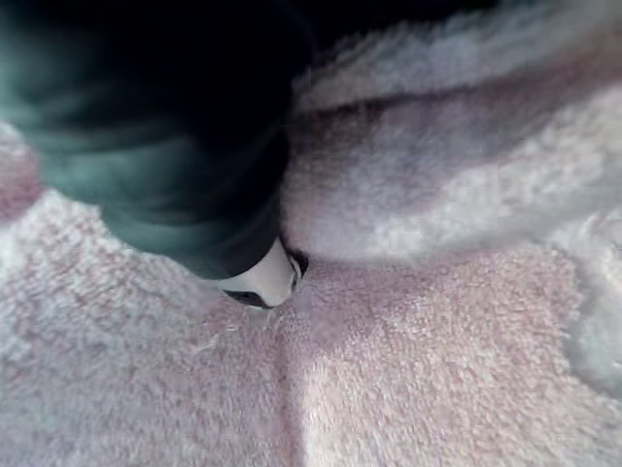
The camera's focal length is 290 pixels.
less depth (the spot at (103, 56) vs the spot at (609, 237)): spot at (103, 56)
far object the spot at (577, 73) vs the spot at (160, 208): spot at (577, 73)
the spot at (556, 17) range from camera (centimeters): 8
depth at the spot at (418, 65) (centimeters): 10
3D dist the spot at (556, 17) to the spot at (577, 73) (centimeters): 2
Euclidean distance the spot at (418, 65) to the spot at (103, 56) (centimeters): 9
